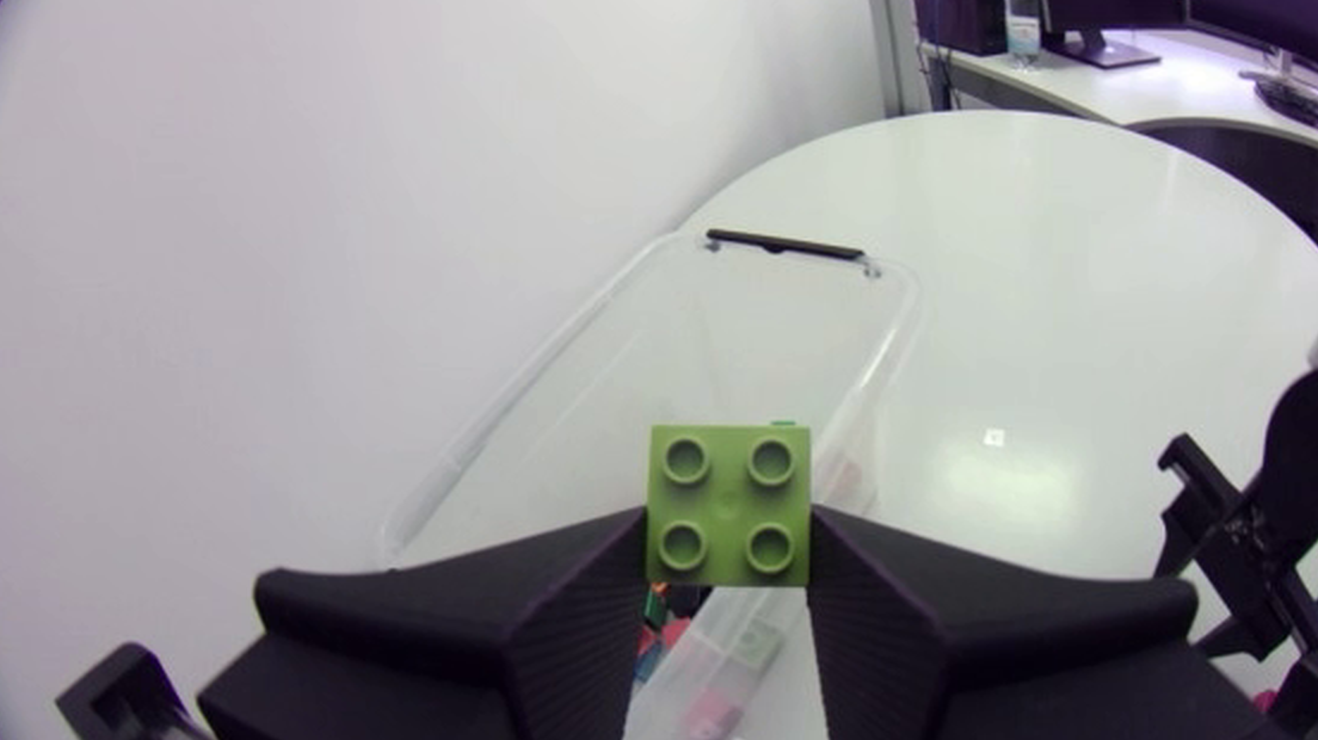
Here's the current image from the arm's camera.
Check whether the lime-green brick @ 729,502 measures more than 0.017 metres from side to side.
yep

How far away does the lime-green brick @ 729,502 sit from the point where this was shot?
~3.9 inches

